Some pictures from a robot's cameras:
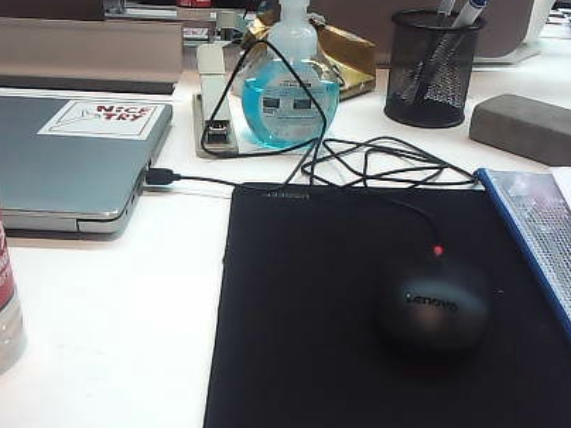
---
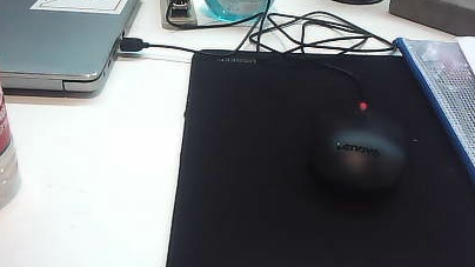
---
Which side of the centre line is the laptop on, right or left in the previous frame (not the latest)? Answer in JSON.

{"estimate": "left"}

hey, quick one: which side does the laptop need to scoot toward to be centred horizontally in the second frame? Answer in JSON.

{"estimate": "right"}

